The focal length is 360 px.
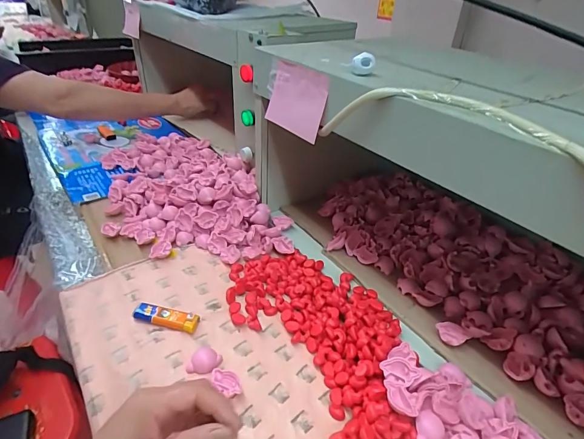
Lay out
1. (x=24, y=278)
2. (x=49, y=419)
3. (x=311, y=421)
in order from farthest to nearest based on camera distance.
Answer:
(x=24, y=278) > (x=49, y=419) > (x=311, y=421)

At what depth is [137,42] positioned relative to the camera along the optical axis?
1.142 metres

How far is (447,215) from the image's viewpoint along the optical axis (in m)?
0.587

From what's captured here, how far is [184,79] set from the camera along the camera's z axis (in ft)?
3.503

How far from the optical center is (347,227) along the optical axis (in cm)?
57.5

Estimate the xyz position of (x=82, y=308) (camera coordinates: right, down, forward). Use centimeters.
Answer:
(-26.8, 11.4, 46.4)

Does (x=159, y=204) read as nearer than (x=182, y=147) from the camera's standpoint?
Yes

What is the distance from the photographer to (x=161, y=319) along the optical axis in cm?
44.0

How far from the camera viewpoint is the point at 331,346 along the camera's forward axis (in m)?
0.416

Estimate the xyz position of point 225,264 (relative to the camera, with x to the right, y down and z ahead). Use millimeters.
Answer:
(-99, 67, 539)

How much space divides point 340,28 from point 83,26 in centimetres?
209.7

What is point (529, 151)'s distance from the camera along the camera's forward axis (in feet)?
0.855

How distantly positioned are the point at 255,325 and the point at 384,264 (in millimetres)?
211

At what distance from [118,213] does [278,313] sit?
363 millimetres

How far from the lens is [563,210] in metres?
0.253

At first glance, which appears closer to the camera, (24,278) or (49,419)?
(49,419)

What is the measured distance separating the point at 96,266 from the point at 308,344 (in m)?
0.334

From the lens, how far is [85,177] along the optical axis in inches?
29.31

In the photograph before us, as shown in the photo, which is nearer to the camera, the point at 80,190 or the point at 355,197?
the point at 355,197

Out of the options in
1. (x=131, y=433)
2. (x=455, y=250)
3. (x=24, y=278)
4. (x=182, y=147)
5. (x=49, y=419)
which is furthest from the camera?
(x=24, y=278)

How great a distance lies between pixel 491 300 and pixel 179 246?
452 mm

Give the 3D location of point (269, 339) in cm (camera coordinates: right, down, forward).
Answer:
(-2.7, 14.4, 43.7)

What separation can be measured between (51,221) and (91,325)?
0.288 meters
